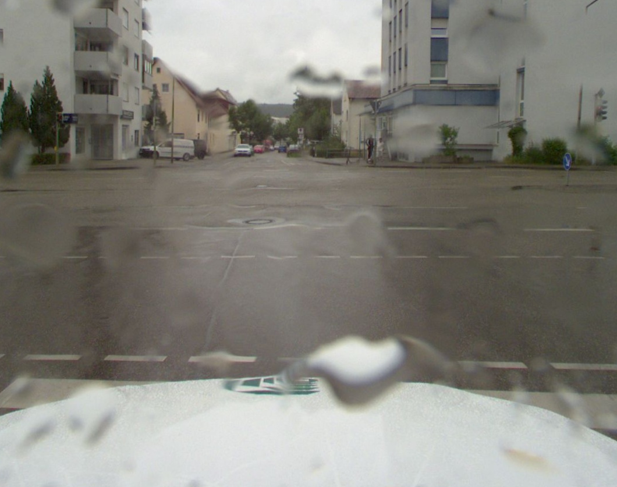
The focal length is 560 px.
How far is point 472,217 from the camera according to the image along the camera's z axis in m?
14.4

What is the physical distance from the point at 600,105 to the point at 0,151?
113 feet

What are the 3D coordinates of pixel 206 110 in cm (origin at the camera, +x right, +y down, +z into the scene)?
(-1369, -1738, 7206)

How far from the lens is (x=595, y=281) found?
25.0ft

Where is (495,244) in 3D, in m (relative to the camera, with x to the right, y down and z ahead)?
(3.39, -0.05, 10.83)

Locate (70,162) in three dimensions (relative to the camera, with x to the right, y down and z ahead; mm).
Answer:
(-15199, -5037, 34349)

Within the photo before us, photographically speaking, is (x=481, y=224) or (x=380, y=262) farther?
(x=481, y=224)

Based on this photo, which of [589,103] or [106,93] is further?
[106,93]

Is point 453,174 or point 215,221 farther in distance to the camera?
point 453,174

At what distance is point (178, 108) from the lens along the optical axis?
63.8m

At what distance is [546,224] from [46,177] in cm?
2100

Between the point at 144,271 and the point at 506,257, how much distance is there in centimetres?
559

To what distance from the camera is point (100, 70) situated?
3421cm

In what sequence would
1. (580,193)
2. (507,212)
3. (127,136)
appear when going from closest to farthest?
(507,212), (580,193), (127,136)

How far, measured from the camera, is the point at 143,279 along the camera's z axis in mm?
7587

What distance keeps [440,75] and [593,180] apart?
1624 cm

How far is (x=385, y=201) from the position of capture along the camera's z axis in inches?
681

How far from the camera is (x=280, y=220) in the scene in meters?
13.9

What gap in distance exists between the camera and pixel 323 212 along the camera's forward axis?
592 inches

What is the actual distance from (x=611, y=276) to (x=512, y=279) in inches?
57.3

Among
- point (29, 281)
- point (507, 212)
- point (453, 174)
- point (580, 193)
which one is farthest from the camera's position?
point (453, 174)

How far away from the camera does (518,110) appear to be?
111 feet

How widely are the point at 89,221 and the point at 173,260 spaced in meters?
5.63
